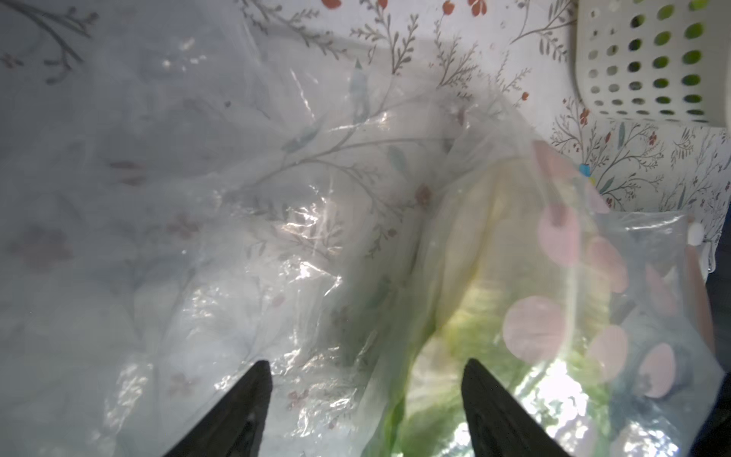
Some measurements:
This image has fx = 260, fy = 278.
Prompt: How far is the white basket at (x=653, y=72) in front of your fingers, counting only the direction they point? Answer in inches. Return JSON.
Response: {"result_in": 4}

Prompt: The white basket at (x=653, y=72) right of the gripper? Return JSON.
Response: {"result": true}

